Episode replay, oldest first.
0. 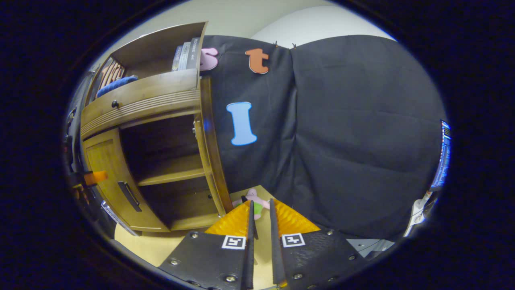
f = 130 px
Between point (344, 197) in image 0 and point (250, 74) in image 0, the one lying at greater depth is point (250, 74) in image 0.
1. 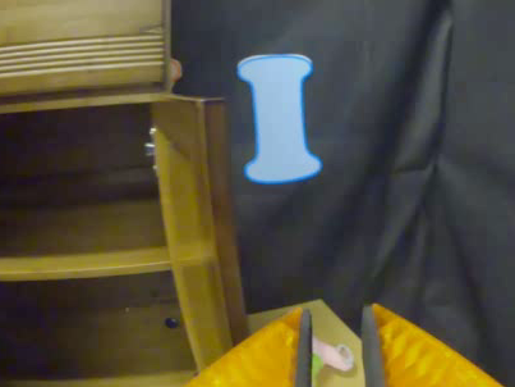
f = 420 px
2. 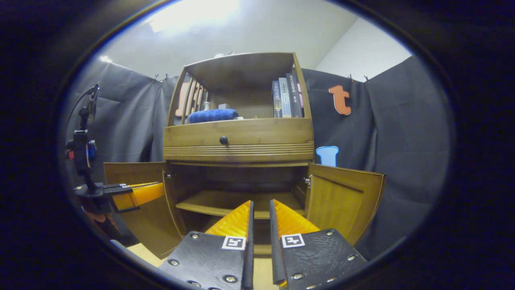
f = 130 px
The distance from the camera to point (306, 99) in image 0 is 85.6 centimetres.
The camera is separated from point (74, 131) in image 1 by 73.4 centimetres.
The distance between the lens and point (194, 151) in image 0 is 67.0 centimetres.
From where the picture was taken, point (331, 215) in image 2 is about 22.5 centimetres away.
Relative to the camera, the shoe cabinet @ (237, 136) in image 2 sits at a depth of 39.5 centimetres.
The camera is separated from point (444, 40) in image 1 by 93.3 centimetres.
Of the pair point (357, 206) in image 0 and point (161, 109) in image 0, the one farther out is point (357, 206) in image 0.
